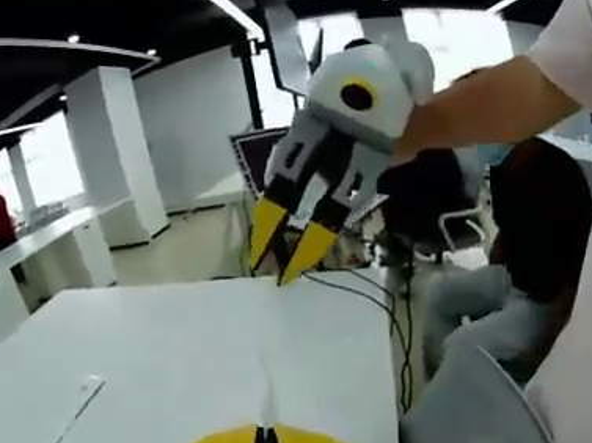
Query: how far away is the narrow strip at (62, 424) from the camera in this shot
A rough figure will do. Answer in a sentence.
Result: The narrow strip at (62, 424) appears at a camera distance of 42 centimetres.
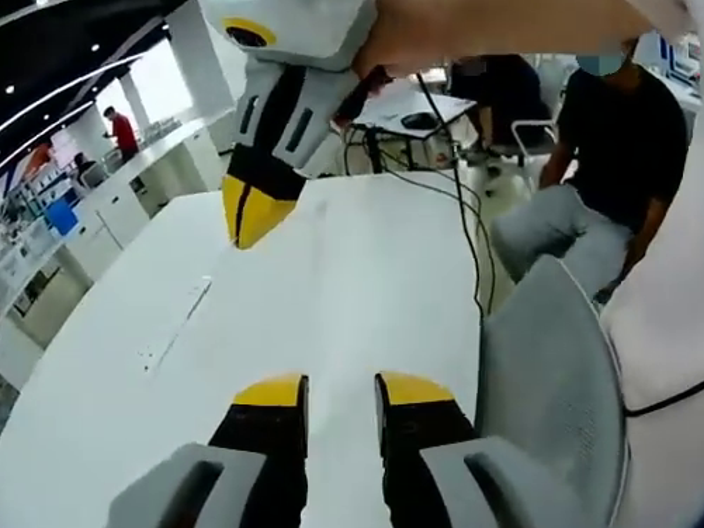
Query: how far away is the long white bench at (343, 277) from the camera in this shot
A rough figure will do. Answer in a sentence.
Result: The long white bench at (343, 277) appears at a camera distance of 57 centimetres.
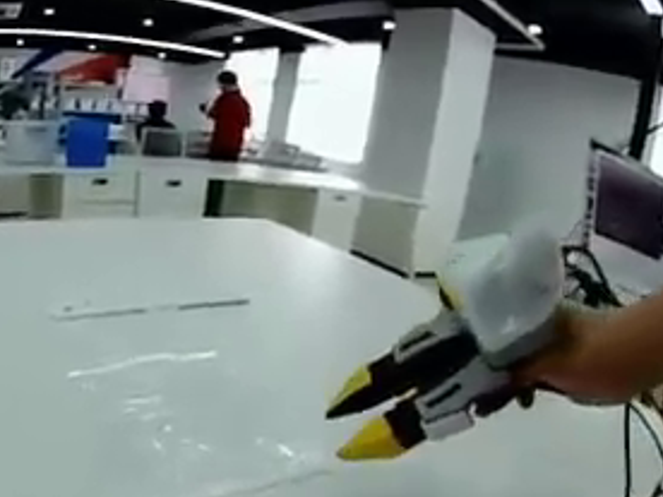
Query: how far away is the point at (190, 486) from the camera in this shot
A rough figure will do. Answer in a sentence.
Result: The point at (190, 486) appears at a camera distance of 32 centimetres.
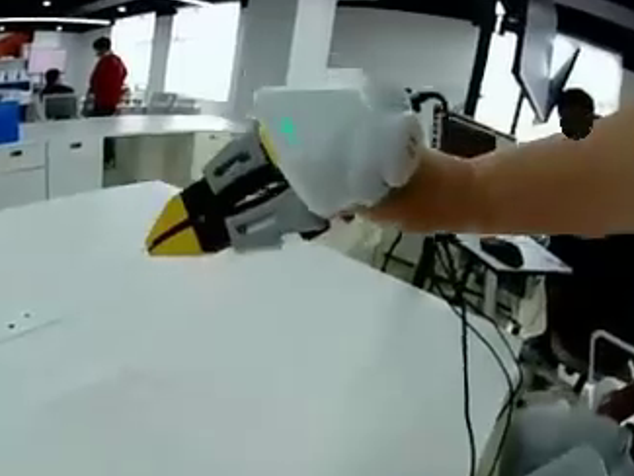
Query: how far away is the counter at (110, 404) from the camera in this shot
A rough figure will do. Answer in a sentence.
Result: The counter at (110, 404) appears at a camera distance of 39 centimetres.
